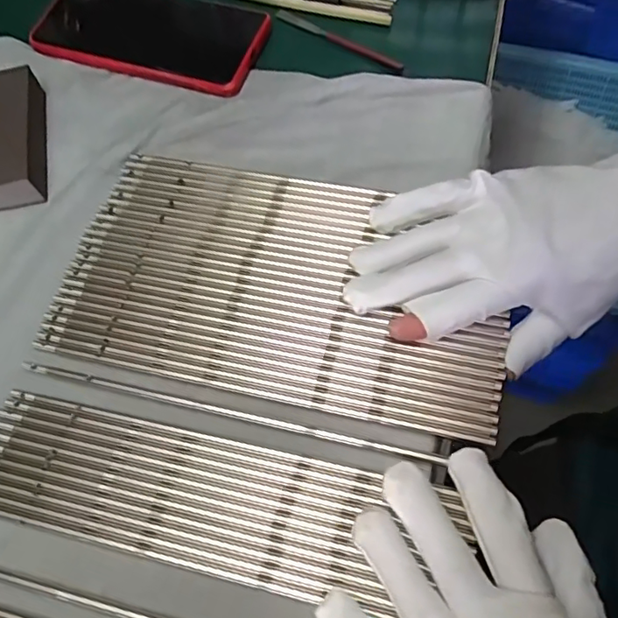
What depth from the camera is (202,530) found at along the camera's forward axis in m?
0.268

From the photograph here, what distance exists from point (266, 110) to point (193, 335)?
0.528 ft

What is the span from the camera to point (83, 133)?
0.384m

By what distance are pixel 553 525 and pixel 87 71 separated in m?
0.413

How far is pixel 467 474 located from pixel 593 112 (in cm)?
68.0

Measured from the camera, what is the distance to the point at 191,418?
0.294 m

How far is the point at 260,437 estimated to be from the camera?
288 mm

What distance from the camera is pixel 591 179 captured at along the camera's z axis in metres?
0.300

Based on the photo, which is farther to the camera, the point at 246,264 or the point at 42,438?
the point at 246,264

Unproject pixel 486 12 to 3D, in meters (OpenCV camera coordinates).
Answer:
(0.128, -0.212, 0.422)

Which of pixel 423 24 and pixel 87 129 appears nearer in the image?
pixel 87 129

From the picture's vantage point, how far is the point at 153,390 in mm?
302

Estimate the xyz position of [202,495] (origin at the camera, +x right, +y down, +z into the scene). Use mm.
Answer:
(-53, 93, 276)

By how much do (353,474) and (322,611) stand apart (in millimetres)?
65

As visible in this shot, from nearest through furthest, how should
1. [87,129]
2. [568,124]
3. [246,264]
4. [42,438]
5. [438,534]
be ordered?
[438,534] < [42,438] < [246,264] < [87,129] < [568,124]

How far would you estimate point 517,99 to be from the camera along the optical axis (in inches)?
30.80

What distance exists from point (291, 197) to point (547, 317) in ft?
0.536

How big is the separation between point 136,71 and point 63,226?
12.7 cm

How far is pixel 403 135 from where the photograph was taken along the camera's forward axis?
14.25 inches

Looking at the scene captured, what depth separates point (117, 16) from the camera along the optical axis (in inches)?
22.01

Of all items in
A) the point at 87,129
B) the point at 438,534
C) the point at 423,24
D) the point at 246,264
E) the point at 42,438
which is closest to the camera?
the point at 438,534

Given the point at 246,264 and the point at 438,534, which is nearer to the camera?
the point at 438,534

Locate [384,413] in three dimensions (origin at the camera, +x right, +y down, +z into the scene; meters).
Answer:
(0.039, 0.054, 0.288)
